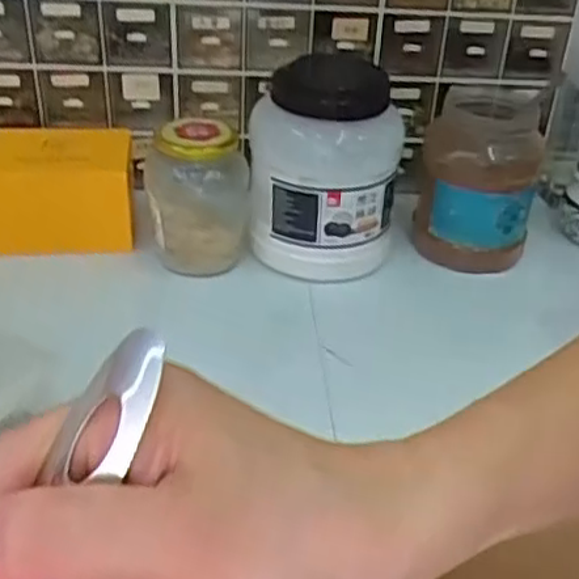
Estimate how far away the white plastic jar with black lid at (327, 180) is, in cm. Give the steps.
Endpoints: (327, 52), (327, 281)
Actual size ≈ 23.2 cm
Size in the image = 281 - 52 = 229 px
Focal length ≈ 800 px
Distance = focal length * actual size / size in the image = 800 * 23.2 / 229 = 81.0 cm
